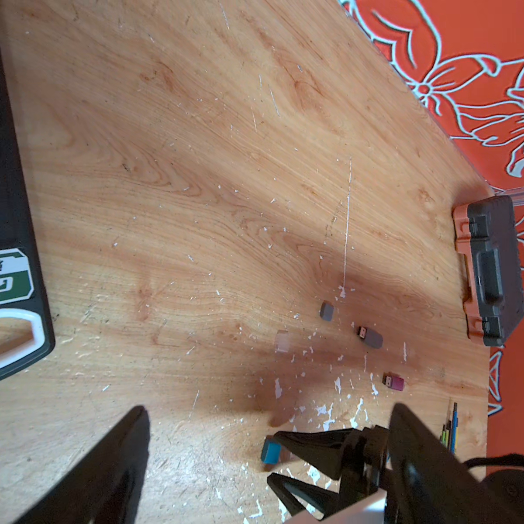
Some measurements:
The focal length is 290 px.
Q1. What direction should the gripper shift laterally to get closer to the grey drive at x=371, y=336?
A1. Right.

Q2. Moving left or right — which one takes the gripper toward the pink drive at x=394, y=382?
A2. Right.

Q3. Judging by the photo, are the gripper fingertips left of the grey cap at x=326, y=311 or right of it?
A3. Left.

